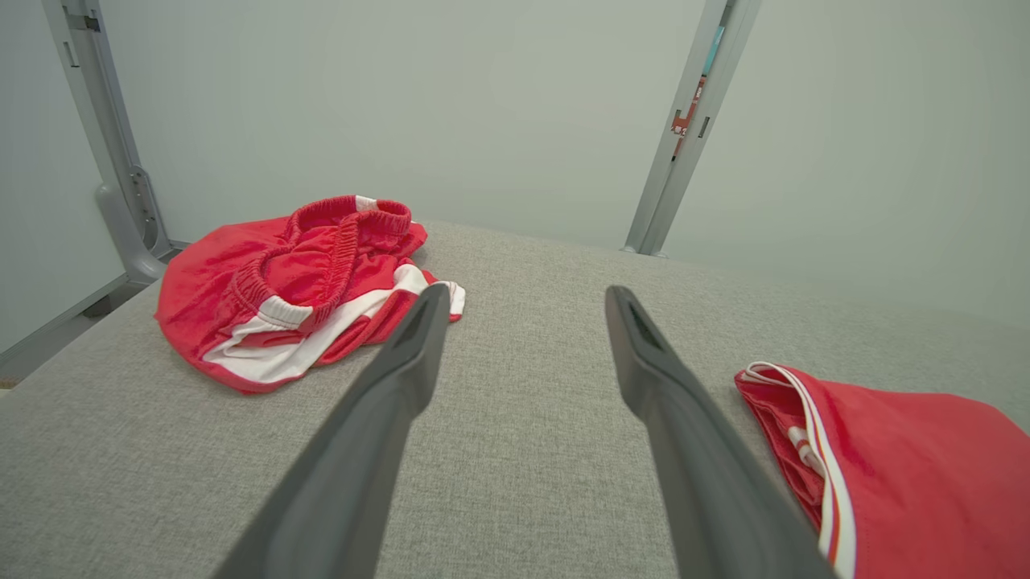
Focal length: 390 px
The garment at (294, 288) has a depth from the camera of 0.245 metres.
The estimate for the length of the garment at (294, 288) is 0.196 metres.
